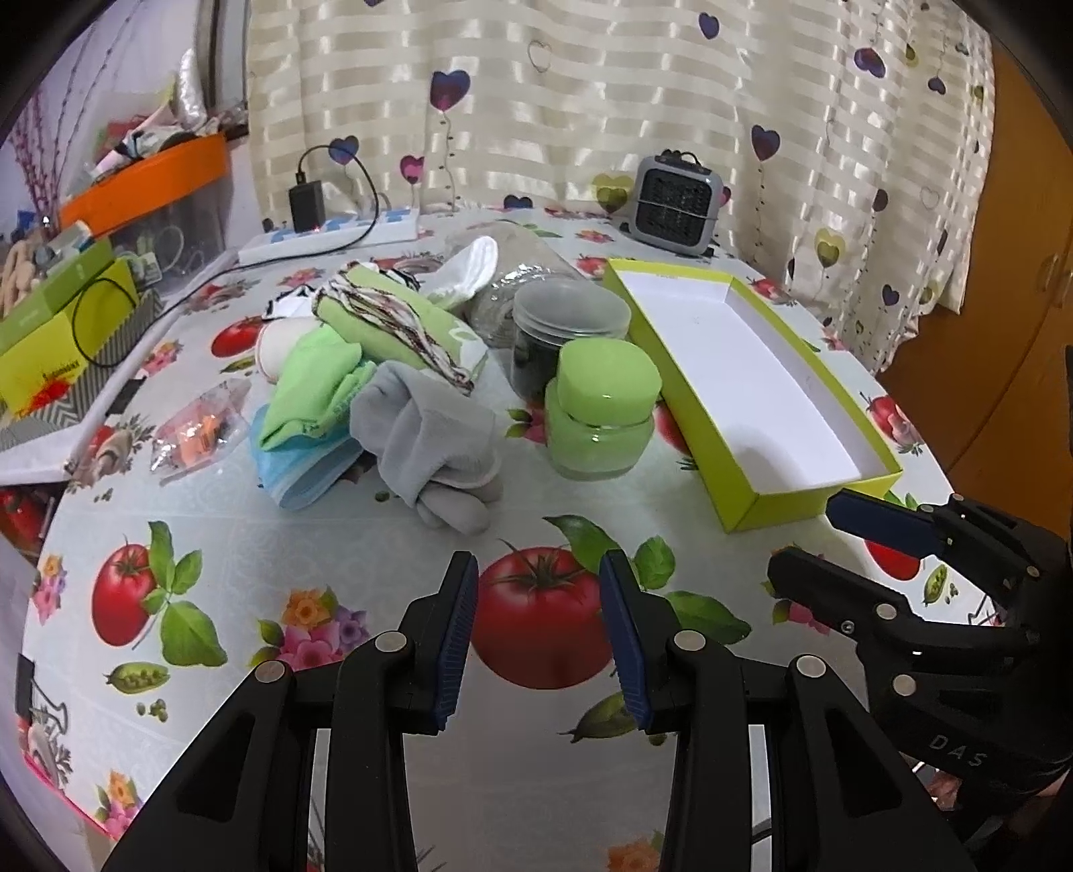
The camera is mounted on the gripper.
1. Estimate the camera-relative 3D coordinates of the small heater. Units: centimeters. Axes: x right, y forward, z up.
18.3, 45.8, 33.1
2. Relative to the camera, where is the green-lidded jar? Axes are x right, y forward, z up; units are centimeters.
2.9, 17.8, 2.5
3. Express the location of the plastic packet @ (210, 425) relative to the camera as a 3D vector in centimeters, with the axes being x right, y forward, z up.
-20.6, 20.2, 1.9
